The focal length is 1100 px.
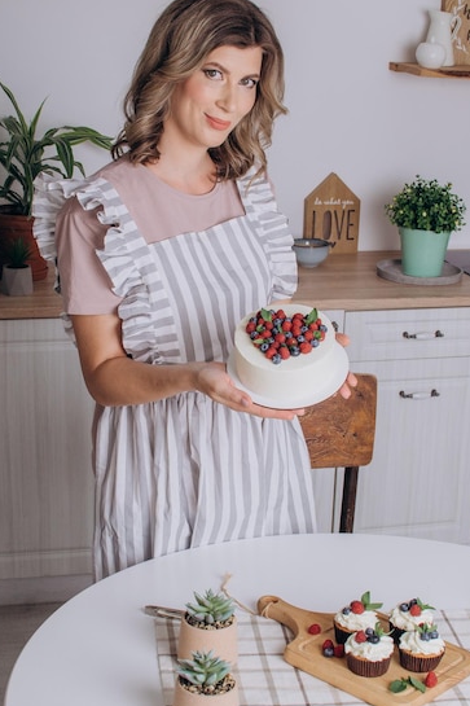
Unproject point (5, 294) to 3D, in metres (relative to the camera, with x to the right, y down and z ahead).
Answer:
(-0.60, -0.15, 2.90)

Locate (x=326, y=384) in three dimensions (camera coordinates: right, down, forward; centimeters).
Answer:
(14, 5, 168)

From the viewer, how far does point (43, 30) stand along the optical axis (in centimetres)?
311

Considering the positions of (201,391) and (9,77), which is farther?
(9,77)

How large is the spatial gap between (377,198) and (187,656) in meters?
2.29

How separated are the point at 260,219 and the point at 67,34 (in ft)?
4.65

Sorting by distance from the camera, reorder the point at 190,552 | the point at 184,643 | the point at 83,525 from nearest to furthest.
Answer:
the point at 184,643
the point at 190,552
the point at 83,525

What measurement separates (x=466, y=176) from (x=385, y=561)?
2.05 m

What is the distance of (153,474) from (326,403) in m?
0.43

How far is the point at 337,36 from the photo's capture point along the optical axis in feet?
10.9

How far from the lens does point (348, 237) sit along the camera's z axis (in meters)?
3.49

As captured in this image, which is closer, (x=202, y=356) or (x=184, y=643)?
(x=184, y=643)

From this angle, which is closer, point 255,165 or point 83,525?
point 255,165

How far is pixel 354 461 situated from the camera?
2.18 meters

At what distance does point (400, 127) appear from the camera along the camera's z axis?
344 centimetres

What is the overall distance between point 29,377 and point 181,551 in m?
1.23

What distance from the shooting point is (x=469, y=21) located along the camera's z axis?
3.37m

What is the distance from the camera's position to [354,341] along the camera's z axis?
9.92 feet

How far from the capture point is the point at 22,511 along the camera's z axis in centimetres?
302

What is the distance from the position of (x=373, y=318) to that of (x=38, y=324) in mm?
900

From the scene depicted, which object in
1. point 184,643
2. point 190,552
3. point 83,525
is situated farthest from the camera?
point 83,525

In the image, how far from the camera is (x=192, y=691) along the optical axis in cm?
129

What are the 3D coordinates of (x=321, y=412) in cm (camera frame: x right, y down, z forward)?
(17, 12, 215)
